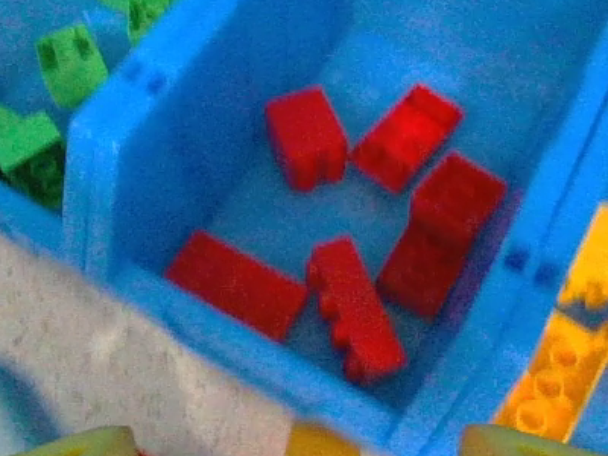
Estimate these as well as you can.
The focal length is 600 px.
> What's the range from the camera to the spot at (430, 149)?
0.32 metres
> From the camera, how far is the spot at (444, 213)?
0.28 metres
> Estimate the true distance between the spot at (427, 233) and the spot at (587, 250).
0.07 metres
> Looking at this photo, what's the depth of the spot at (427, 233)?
0.29 metres
